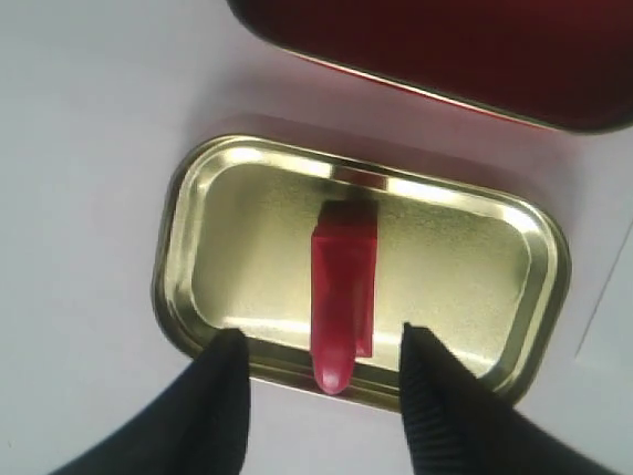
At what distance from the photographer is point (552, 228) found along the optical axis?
0.585 feet

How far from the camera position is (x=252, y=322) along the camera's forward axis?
0.661ft

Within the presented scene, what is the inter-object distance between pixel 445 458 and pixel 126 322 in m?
0.16

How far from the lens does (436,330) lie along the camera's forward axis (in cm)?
19.8

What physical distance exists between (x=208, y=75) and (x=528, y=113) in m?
0.10

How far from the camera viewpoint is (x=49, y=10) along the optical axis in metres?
0.18

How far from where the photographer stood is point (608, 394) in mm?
199

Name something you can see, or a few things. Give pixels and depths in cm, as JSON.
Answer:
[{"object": "red stamp", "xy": [345, 272], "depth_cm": 16.7}, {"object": "gold tin", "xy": [172, 260], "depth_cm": 19.4}]

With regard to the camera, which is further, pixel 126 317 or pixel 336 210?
pixel 126 317

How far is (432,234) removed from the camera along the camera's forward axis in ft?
0.61

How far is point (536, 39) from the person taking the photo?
16.1 cm

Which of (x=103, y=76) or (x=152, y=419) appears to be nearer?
(x=152, y=419)

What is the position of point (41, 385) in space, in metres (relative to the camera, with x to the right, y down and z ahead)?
(-0.112, 0.060, 0.226)

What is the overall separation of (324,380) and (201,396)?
72mm

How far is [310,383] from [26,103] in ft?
0.47

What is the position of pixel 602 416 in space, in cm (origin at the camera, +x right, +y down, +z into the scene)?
(10.3, 6.5, 20.1)

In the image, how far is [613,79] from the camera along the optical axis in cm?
16.1
